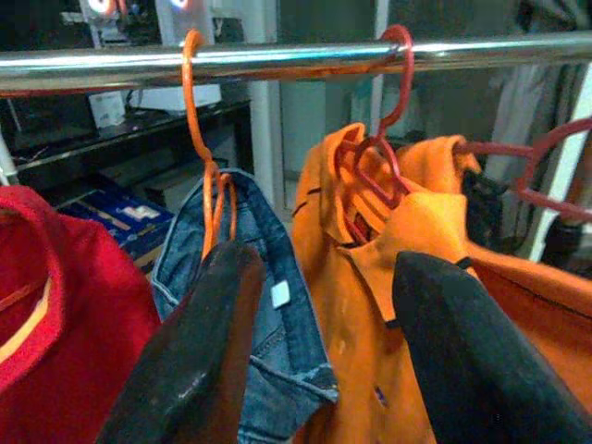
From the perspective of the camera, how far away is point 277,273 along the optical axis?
36.4 centimetres

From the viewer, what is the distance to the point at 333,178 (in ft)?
1.101

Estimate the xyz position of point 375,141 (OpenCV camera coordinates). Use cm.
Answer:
(5.8, -6.3, 28.5)

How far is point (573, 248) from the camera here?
391mm

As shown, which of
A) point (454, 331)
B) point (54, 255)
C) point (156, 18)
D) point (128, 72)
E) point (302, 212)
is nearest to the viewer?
point (454, 331)

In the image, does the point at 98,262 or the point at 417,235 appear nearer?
the point at 417,235

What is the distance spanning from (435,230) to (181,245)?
0.570 ft

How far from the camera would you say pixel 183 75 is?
0.663 ft

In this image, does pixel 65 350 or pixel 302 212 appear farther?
pixel 302 212

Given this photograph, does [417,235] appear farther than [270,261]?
No

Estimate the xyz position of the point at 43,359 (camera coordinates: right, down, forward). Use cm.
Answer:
(-18.1, 9.6, 27.0)

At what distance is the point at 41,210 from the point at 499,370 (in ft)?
0.992

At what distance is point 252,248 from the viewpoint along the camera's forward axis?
0.096 meters

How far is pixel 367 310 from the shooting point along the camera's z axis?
30.9 cm

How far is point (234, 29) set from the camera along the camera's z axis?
118.2 cm

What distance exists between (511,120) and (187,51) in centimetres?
124.2

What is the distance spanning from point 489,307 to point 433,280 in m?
0.013

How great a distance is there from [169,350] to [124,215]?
1.047 m

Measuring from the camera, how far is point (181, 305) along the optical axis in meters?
0.072

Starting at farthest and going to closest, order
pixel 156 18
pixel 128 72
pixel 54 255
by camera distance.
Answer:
pixel 156 18 → pixel 54 255 → pixel 128 72

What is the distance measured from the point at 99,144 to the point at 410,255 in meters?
0.976

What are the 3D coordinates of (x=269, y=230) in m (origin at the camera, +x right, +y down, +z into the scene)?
(-0.027, 0.006, 0.356)

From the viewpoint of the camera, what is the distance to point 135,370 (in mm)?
62
